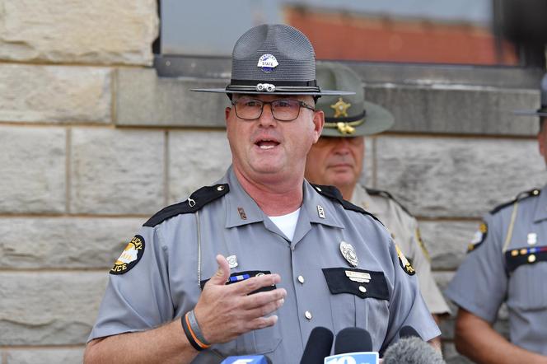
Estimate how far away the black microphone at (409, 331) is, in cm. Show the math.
Opposite edges: (398, 335), (419, 334)
Real size parallel to the image plane ≈ 6.2 cm
Size in pixels = √((419 - 398)² + (335 - 334)²) = 21 px
Focal length ≈ 1930 px
Depth = focal length × real size / size in pixels = 1930 × 6.2 / 21 = 569.8 cm
